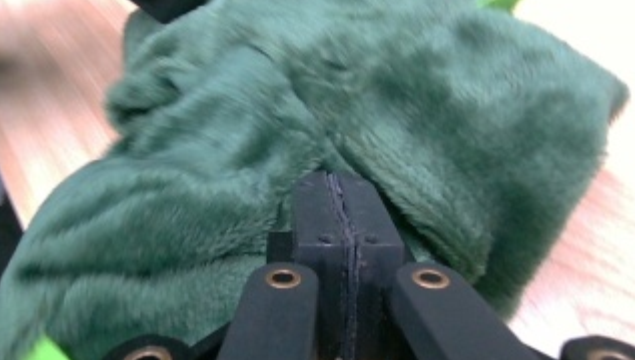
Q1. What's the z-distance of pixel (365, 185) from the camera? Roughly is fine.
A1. 10 centimeters

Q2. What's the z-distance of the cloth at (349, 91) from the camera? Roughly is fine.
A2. 13 centimeters

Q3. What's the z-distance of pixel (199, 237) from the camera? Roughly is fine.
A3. 12 centimeters

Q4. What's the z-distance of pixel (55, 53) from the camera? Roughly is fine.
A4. 25 centimeters

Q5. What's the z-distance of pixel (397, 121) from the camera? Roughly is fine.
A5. 12 centimeters

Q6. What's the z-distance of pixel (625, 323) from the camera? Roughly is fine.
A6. 13 centimeters

